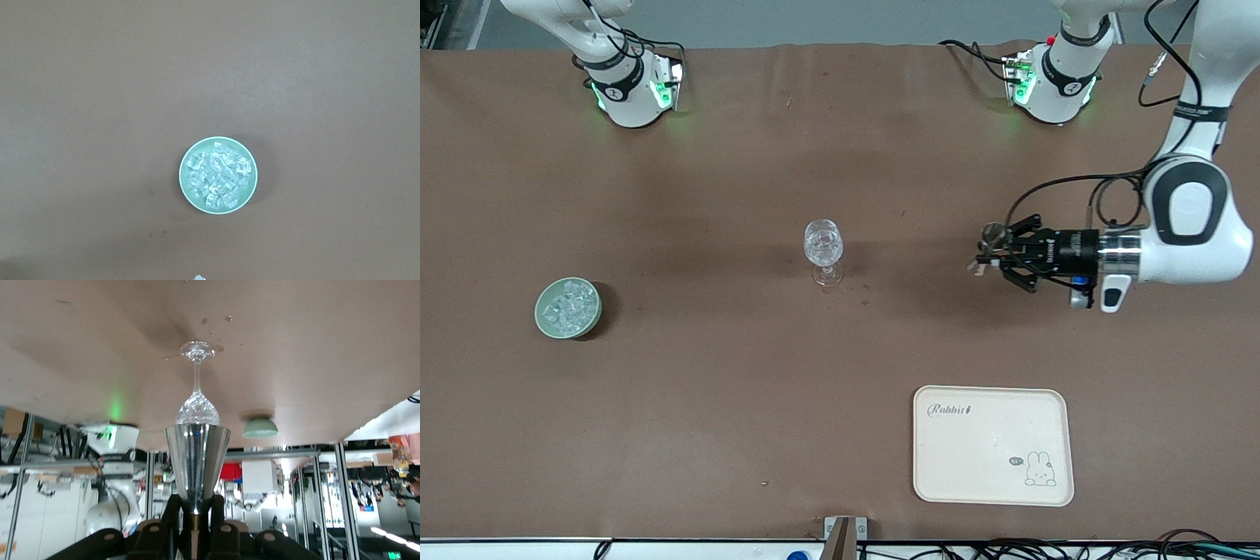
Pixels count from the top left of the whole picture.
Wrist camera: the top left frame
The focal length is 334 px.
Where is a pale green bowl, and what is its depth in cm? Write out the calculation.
Pixel: (219, 174)
Endpoints: (190, 147), (245, 203)
Span in the image = sqrt((245 - 190)^2 + (203 - 147)^2) = 78 px
True span ≈ 13.5 cm
Distance = focal length * true span / span in the image = 334 * 13.5 / 78 = 57.8 cm
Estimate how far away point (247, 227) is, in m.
0.638
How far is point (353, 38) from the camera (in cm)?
57.8
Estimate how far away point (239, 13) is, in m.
0.569
